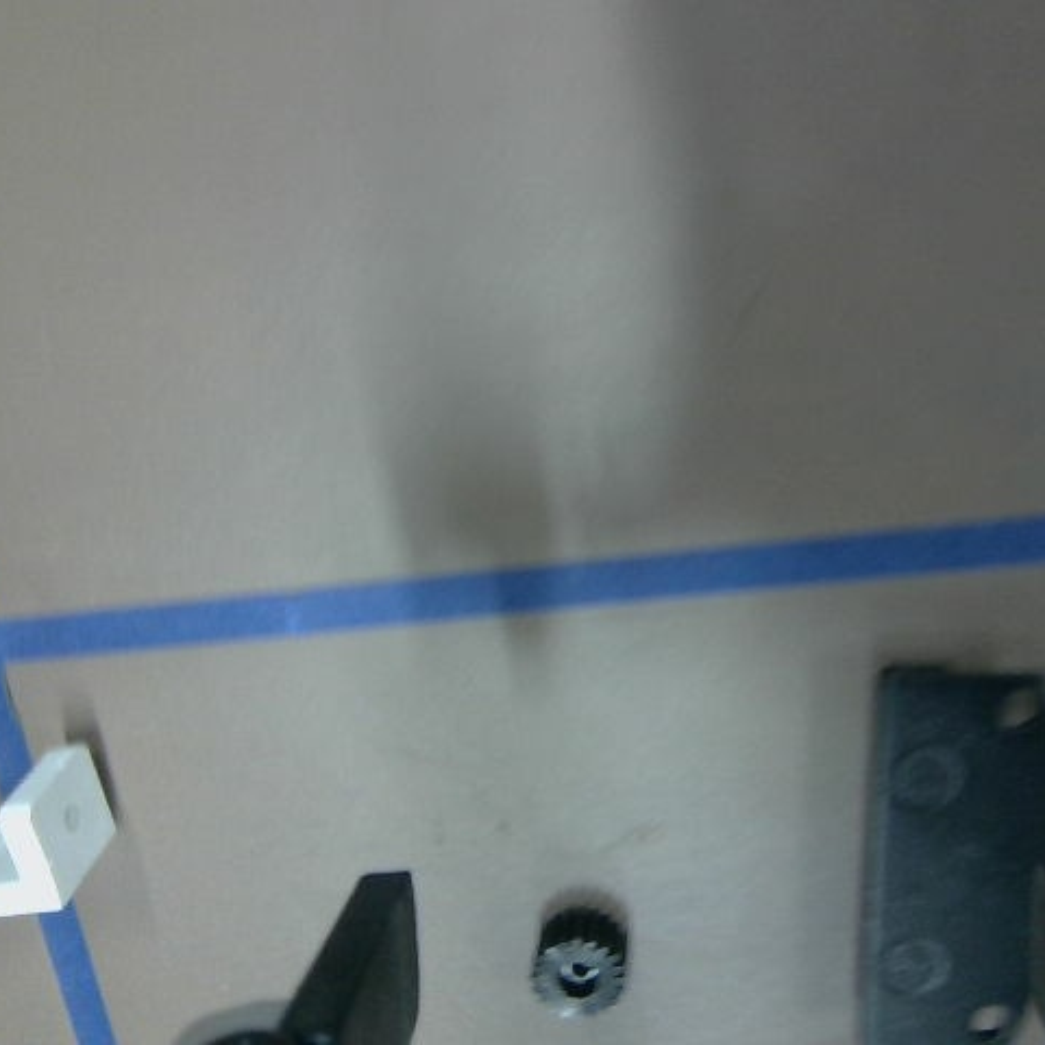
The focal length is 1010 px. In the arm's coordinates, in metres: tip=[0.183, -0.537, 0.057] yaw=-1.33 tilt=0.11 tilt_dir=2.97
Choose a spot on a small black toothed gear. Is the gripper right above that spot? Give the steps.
Small black toothed gear: at (582, 945)
Going straight down, the gripper lands at: (710, 734)
Gap right in the image ≈ -0.029 m
Gap up in the image ≈ -0.046 m
Image right, in the arm's axes = (cos(yaw), sin(yaw)) = (cos(-1.33), sin(-1.33)) = (0.238, -0.971)
Image up, in the arm's axes = (-sin(yaw), cos(yaw)) = (0.971, 0.238)
Move = gap right * image right + gap up * image up = -0.029 * (0.238, -0.971) + (-0.046) * (0.971, 0.238) = (-0.052, 0.017) m
Goal = tip + move = (0.183, -0.537) + (-0.052, 0.017) = (0.131, -0.520) m
Length of the move = sqrt((-0.052)^2 + 0.017^2) = 0.055 m
Lined up (within 0.02 m)? 0.055 >= 0.02, so no
